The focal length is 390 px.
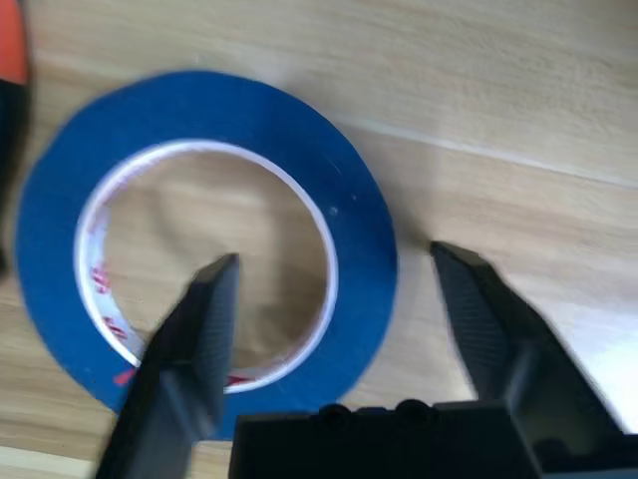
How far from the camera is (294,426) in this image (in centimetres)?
6.4

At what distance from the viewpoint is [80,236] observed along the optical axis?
13.5 cm

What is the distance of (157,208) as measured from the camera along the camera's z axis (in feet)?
0.453

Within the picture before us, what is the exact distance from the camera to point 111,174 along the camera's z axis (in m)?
0.131

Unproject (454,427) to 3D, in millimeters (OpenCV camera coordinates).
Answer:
(23, 30, 63)

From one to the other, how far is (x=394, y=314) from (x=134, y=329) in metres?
0.099

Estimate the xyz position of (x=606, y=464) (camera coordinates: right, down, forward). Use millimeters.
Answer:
(47, 36, 62)

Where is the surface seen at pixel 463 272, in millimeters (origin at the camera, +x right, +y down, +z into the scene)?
(41, 9, 107)

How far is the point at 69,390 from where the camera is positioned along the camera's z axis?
0.508 feet

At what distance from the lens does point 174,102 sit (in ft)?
0.412

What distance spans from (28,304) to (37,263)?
0.054 ft

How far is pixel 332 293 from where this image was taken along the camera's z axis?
13.9cm

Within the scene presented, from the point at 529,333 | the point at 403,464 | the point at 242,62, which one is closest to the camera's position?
the point at 403,464

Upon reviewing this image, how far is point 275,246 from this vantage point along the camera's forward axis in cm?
14.1

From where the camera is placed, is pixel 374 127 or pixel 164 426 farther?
pixel 374 127

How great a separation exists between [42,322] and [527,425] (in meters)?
0.157

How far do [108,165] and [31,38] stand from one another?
0.044 metres

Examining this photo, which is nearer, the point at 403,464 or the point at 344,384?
the point at 403,464

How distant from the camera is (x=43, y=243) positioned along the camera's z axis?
136 millimetres

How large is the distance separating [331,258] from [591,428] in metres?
0.085

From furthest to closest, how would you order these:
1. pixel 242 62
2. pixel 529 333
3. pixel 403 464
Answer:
pixel 242 62, pixel 529 333, pixel 403 464

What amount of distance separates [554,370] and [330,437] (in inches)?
1.85

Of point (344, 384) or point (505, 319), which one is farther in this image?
point (344, 384)
